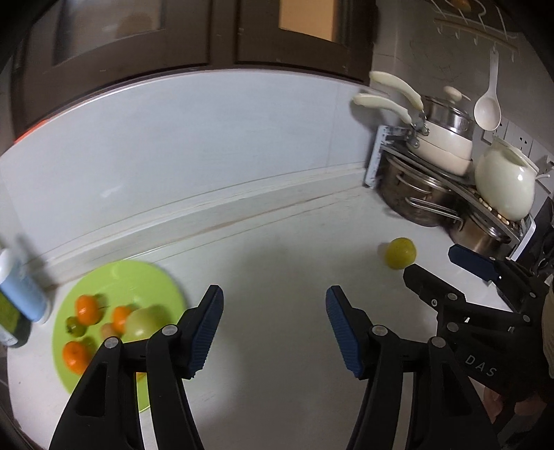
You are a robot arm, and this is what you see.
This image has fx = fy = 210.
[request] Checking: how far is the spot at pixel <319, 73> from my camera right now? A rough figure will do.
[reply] 34cm
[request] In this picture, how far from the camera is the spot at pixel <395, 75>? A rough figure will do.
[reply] 34cm
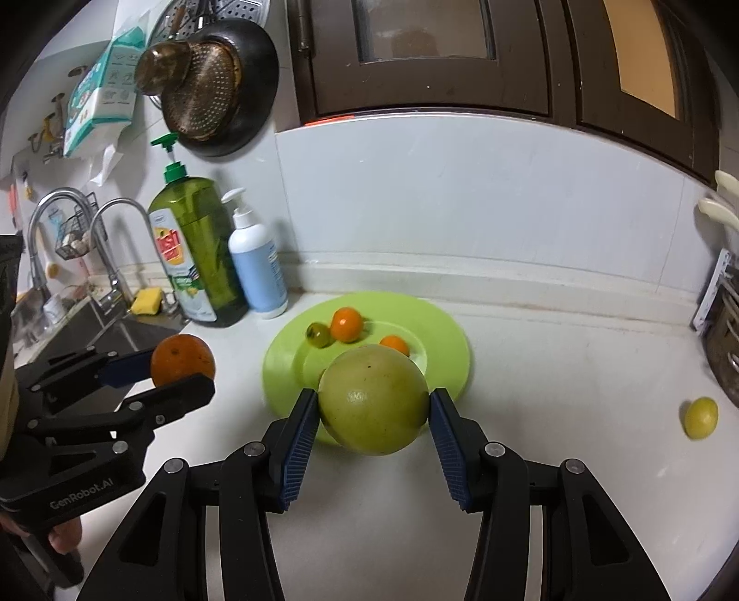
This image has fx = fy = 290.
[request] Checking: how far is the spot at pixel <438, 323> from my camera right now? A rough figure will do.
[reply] 33cm
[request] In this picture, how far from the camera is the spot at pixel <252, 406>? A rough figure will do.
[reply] 27cm
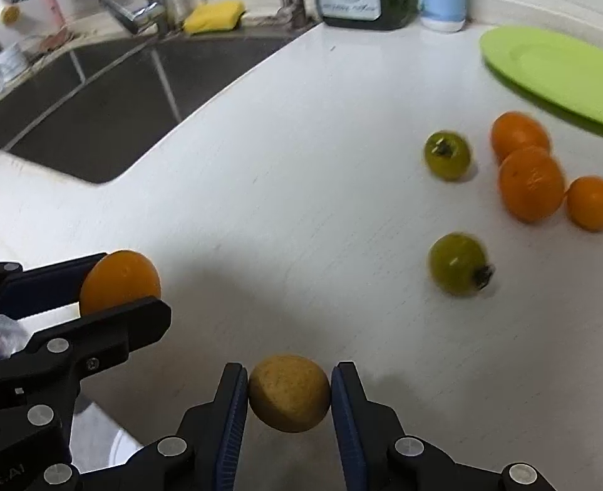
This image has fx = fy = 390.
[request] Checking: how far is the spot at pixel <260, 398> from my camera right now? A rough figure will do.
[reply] 11cm
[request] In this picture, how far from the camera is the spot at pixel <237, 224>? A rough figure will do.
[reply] 23cm
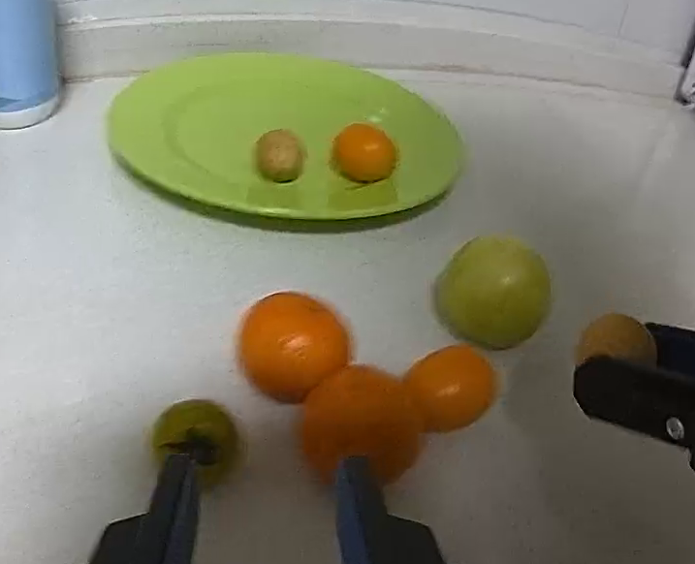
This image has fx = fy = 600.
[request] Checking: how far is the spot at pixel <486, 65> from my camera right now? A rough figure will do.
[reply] 55cm
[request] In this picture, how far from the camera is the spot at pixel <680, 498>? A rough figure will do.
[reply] 22cm
